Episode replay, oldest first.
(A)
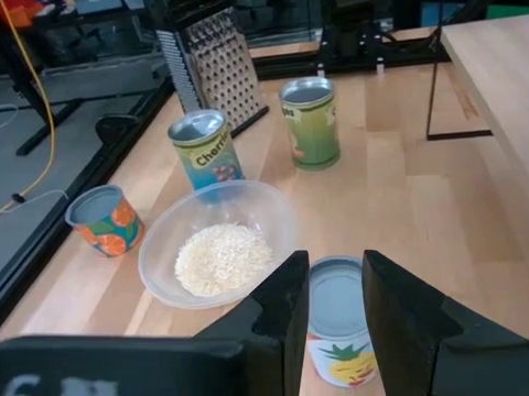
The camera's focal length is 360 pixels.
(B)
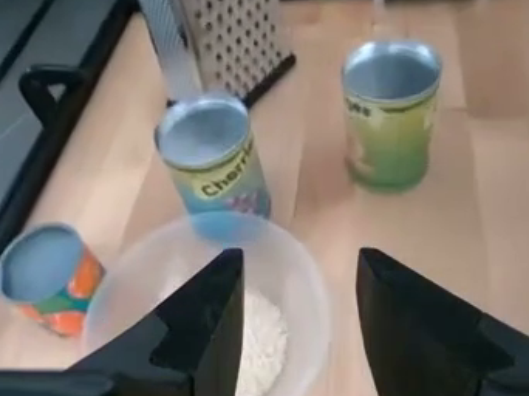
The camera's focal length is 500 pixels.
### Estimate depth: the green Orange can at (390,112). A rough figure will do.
13 in, roughly.

